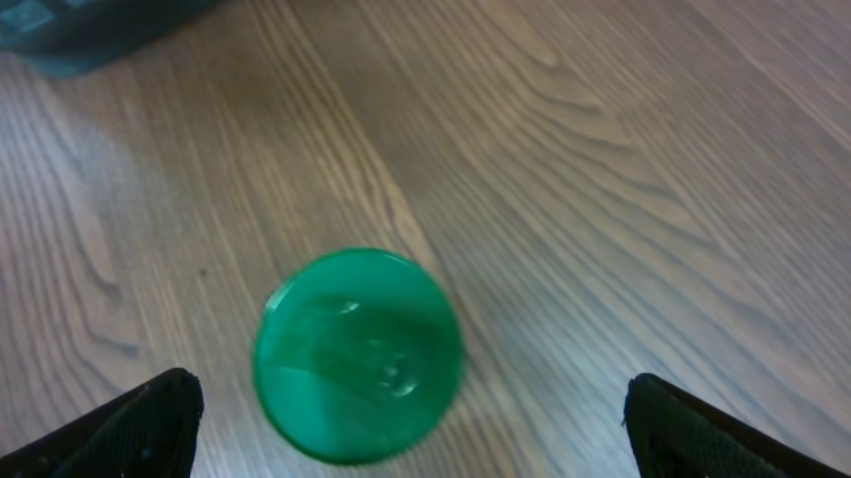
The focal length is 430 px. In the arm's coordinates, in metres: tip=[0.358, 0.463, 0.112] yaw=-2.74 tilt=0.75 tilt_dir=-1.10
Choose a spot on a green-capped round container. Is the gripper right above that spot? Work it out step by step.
Green-capped round container: pixel (359, 349)
Going straight down, the gripper lands at: (428, 391)
Error right in the image ~ -0.021 m
Error up in the image ~ 0.012 m
Image right, in the arm's axes = (cos(yaw), sin(yaw)) = (cos(-2.74), sin(-2.74)) = (-0.920, -0.391)
Image up, in the arm's axes = (-sin(yaw), cos(yaw)) = (0.391, -0.920)
Move = error right * image right + error up * image up = -0.021 * (-0.920, -0.391) + 0.012 * (0.391, -0.920) = (0.024, -0.003) m
Goal = tip + move = (0.358, 0.463) + (0.024, -0.003) = (0.382, 0.460) m
Length of the move = sqrt(0.024**2 + (-0.003)**2) = 0.024 m
Lined up (within 0.02 m)? 0.024 >= 0.02, so no
